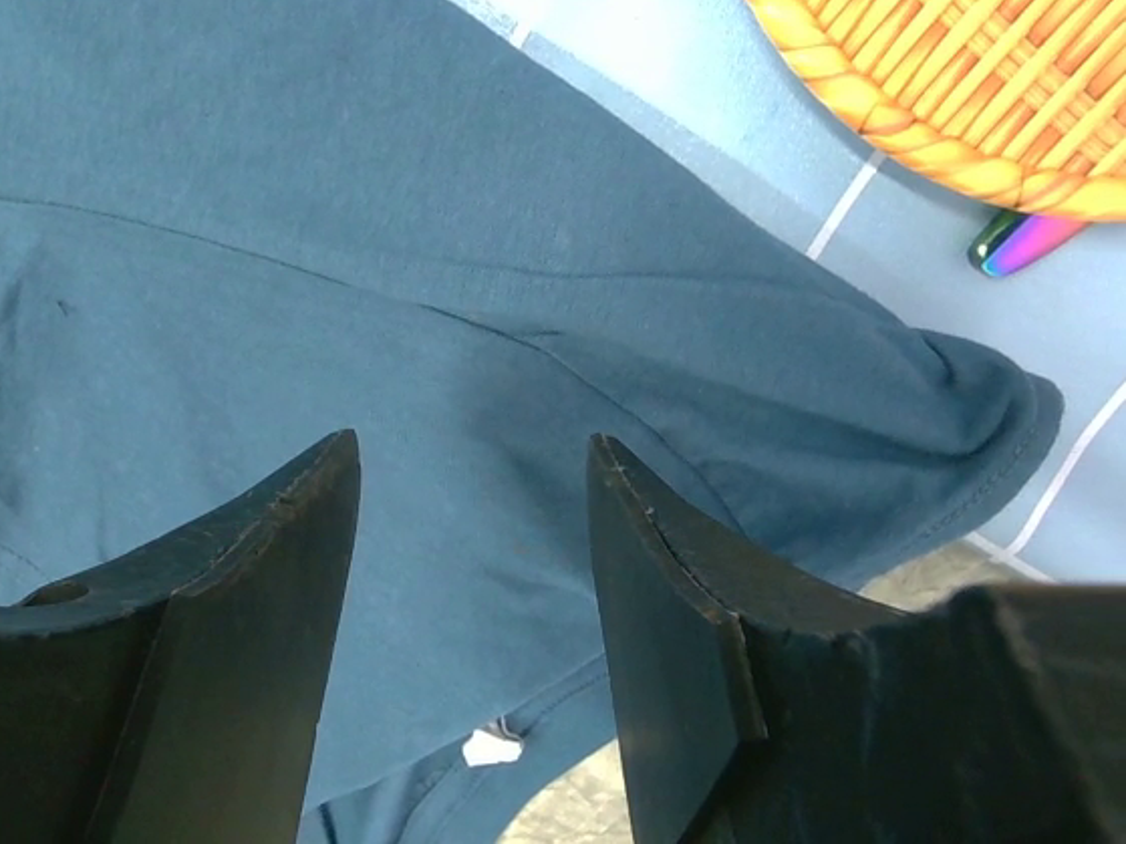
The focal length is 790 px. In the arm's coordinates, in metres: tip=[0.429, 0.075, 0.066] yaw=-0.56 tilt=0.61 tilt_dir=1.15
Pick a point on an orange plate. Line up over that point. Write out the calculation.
Orange plate: at (949, 9)
Spot straight below the gripper: (493, 389)
Offset right in the picture ≈ 0.091 m
Offset up in the picture ≈ 0.082 m
Picture right, in the arm's axes = (cos(yaw), sin(yaw)) = (cos(-0.56), sin(-0.56)) = (0.847, -0.531)
Picture up, in the arm's axes = (-sin(yaw), cos(yaw)) = (0.531, 0.847)
Move = offset right * picture right + offset up * picture up = 0.091 * (0.847, -0.531) + 0.082 * (0.531, 0.847) = (0.121, 0.021) m
Goal = tip + move = (0.429, 0.075) + (0.121, 0.021) = (0.550, 0.096) m
Length of the move = sqrt(0.121^2 + 0.021^2) = 0.123 m
Lined up before the move (within 0.02 m)? 0.123 >= 0.02, so no
